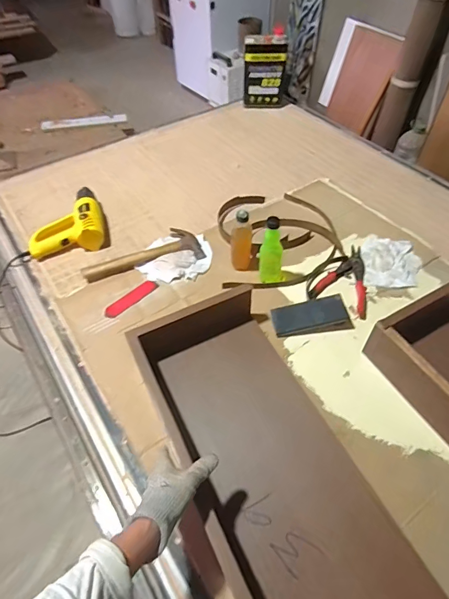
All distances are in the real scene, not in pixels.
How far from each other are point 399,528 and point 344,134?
4.275 ft

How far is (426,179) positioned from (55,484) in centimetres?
164.9

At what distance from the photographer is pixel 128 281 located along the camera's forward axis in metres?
1.005

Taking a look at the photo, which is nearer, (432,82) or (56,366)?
(56,366)

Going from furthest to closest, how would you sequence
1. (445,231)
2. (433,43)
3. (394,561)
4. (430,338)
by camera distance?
(433,43) > (445,231) > (430,338) > (394,561)

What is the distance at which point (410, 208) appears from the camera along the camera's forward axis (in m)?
1.151

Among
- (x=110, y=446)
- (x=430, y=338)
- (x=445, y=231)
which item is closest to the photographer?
(x=110, y=446)

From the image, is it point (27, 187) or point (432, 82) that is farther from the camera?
point (432, 82)

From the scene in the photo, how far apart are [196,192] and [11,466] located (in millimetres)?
1164

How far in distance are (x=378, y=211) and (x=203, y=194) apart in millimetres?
534

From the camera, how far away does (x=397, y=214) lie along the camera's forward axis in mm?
1142

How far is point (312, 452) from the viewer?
694 millimetres

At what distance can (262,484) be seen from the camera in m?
0.681

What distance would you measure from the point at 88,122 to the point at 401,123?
6.348 ft

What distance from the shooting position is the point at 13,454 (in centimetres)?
139.4

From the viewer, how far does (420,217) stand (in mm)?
1127

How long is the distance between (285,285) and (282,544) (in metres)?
0.575

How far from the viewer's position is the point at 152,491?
20.90 inches

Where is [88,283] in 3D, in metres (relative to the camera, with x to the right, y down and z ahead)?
(-0.359, -0.042, 1.010)

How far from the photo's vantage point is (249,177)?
1276 millimetres

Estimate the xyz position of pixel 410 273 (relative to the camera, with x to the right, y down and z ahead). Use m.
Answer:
(0.480, -0.067, 0.993)

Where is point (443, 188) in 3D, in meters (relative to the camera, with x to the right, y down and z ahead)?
(0.720, -0.365, 1.261)

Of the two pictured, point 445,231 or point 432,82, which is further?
point 432,82
